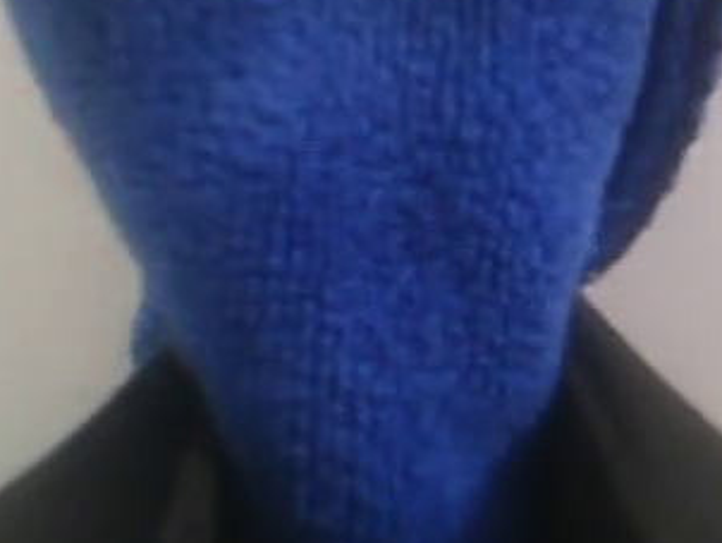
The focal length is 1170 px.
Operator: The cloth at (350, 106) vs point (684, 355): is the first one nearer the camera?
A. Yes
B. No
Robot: A.
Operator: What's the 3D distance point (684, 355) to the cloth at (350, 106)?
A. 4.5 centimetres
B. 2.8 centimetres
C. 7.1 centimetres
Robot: C.
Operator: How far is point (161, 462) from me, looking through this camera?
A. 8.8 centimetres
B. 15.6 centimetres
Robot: A.
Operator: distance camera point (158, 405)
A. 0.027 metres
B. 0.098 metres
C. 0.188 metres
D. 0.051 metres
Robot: B.
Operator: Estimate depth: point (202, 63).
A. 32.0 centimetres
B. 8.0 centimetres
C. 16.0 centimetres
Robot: B.
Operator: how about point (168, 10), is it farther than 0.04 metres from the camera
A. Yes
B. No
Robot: A.
